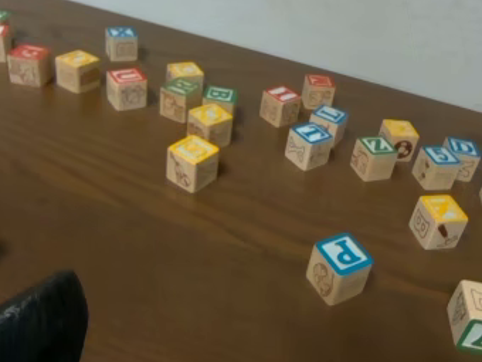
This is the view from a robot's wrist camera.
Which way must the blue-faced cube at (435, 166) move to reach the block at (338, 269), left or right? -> left
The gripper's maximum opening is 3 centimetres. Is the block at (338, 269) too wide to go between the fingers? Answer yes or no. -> yes
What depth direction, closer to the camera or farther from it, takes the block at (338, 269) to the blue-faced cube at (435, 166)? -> farther
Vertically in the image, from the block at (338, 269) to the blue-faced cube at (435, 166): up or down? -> up
